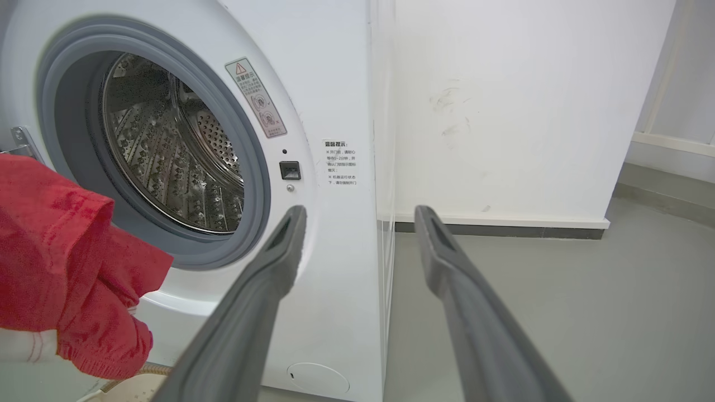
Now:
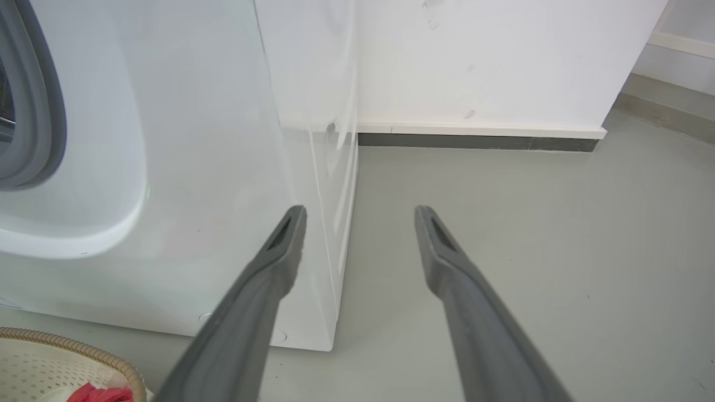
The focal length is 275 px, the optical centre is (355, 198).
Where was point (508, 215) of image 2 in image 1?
[526, 295]
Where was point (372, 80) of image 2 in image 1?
[406, 183]
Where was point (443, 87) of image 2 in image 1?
[463, 188]
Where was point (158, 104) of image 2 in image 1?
[326, 238]
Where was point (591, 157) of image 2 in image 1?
[600, 244]
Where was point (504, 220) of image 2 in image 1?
[523, 300]
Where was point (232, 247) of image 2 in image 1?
[335, 309]
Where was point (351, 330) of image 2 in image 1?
[396, 389]
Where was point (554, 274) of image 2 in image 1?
[568, 349]
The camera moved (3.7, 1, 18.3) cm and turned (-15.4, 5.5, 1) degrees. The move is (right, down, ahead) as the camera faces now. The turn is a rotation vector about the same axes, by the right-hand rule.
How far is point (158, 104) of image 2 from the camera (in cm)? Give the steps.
In image 1: (326, 238)
Lens distortion: small
Corrected for the turn = (326, 238) rotated by (15.4, -5.5, -1) degrees = (299, 164)
Shift in x = 299 - 158 = 141 px
Pixels from centre = 299 - 355 = -56 px
Depth = (focal length * move right - pixels from centre * move ahead) / shift = (275 * 3.7 - (-56) * 18.3) / 141 = (1017.5 - (-1024.8)) / 141 = 2042.3 / 141 = 14.5 cm
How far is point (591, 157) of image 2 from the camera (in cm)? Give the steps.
In image 1: (600, 244)
Lens distortion: too large to triangulate
Depth by eye ≈ 76.9 cm
